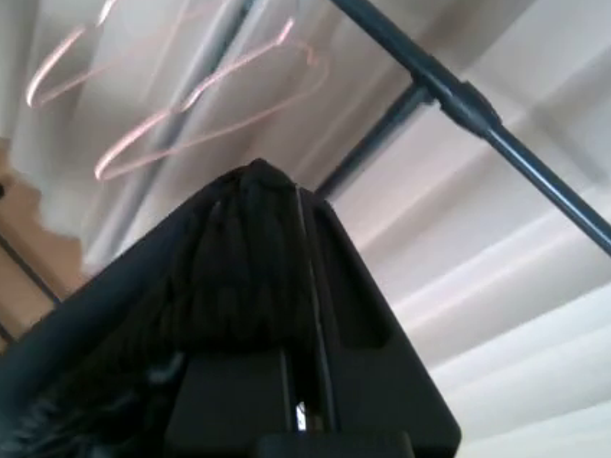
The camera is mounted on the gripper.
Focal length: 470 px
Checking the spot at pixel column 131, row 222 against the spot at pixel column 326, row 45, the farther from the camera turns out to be the spot at pixel column 131, row 222.
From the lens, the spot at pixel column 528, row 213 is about 73.1 cm away.
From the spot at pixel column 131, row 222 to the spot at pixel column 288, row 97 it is 60.9 cm.
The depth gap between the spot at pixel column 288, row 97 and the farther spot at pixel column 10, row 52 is 38.0 cm.
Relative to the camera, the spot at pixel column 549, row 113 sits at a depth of 68.4 cm.
